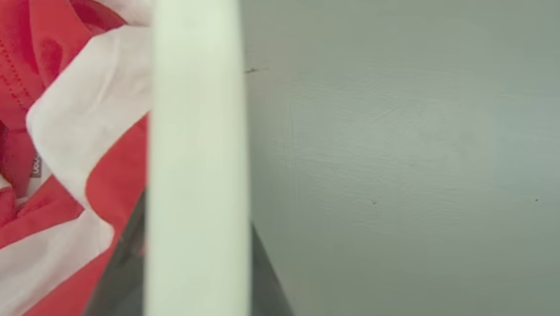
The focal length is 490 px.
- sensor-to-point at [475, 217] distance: 319 mm
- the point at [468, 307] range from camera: 315 mm
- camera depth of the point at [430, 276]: 317 mm
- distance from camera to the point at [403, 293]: 316 mm
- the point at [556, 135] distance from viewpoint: 325 mm
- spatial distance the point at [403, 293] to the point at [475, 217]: 65 mm
